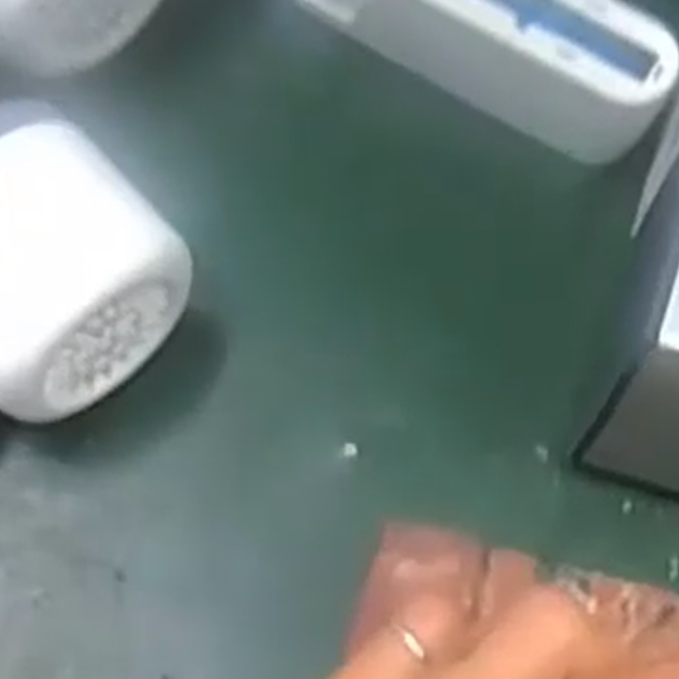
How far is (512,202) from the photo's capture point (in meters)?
0.368

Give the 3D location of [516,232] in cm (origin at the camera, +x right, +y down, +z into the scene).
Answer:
(4.6, -2.7, 36.4)

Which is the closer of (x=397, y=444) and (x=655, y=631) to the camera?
(x=655, y=631)

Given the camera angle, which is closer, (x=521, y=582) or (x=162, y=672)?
(x=521, y=582)

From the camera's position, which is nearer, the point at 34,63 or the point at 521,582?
the point at 521,582

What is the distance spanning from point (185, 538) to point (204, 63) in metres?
0.132

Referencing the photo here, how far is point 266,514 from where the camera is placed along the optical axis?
328 mm

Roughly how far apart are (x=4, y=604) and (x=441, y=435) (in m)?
0.115

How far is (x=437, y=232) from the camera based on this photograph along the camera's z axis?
1.200 ft

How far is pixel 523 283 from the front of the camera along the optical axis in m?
0.358

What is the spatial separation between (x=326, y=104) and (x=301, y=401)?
8.7 centimetres

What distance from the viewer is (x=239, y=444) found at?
1.098 feet

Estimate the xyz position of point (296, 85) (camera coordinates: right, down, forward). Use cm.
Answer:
(-1.2, -6.8, 37.9)

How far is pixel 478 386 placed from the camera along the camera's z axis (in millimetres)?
347

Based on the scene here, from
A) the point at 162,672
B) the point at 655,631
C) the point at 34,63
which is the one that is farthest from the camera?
the point at 34,63

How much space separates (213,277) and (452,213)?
0.219ft

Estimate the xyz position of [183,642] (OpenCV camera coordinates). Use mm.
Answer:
(-37, 72, 318)

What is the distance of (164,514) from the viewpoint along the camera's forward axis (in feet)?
1.078

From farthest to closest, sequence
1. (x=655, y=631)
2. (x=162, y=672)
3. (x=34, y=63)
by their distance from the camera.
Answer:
(x=34, y=63), (x=162, y=672), (x=655, y=631)

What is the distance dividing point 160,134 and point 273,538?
0.369 feet

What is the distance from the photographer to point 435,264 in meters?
0.362

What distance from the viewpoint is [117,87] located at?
36.5cm

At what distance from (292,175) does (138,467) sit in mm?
90
